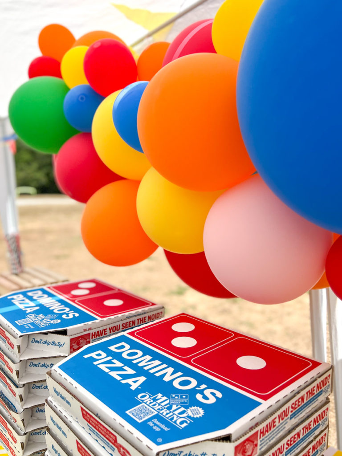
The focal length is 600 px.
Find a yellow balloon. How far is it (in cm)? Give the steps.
Location: (115, 144)
Endpoints: (97, 108), (134, 179)
Size in the image = √((134 - 97)² + (179 - 108)²) = 80 px
True size ≈ 19.3 cm
Depth = focal length · true size / size in the image = 600 · 19.3 / 80 = 144.8 cm
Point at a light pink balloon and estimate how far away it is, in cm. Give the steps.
Location: (263, 245)
Endpoints: (213, 205), (313, 285)
Size in the image = √((313 - 213)² + (285 - 205)²) = 128 px
True size ≈ 23.4 cm
Depth = focal length · true size / size in the image = 600 · 23.4 / 128 = 109.7 cm
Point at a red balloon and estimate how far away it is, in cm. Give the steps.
Location: (197, 273)
Endpoints: (164, 250), (234, 297)
Size in the image = √((234 - 164)² + (297 - 250)²) = 84 px
True size ≈ 20.7 cm
Depth = focal length · true size / size in the image = 600 · 20.7 / 84 = 147.9 cm
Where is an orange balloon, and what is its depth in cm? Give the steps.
Location: (193, 124)
Endpoints: (183, 57), (205, 191)
Size in the image = √((205 - 183)² + (191 - 57)²) = 136 px
True size ≈ 25.0 cm
Depth = focal length · true size / size in the image = 600 · 25.0 / 136 = 110.3 cm
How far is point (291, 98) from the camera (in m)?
0.93
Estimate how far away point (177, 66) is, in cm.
109.9
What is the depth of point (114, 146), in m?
1.42
